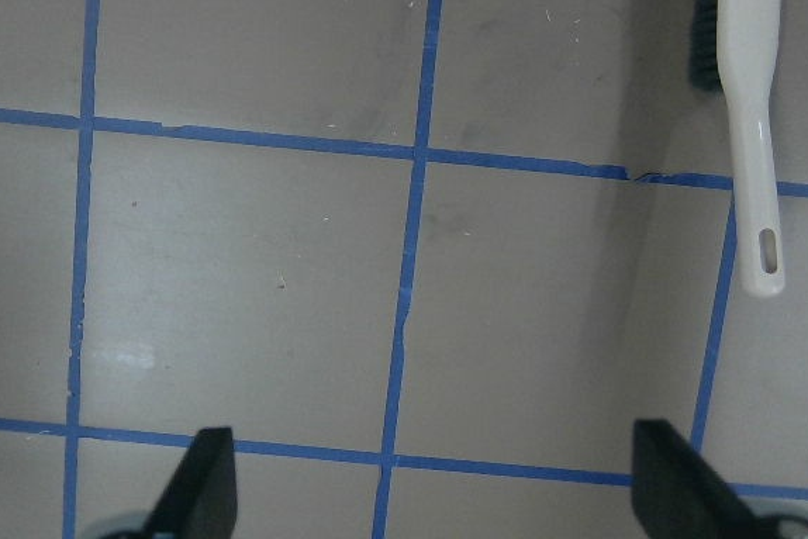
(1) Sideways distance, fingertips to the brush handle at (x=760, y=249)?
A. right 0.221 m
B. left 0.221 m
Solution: A. right 0.221 m
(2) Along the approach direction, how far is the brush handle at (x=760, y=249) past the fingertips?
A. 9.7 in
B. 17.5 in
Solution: A. 9.7 in
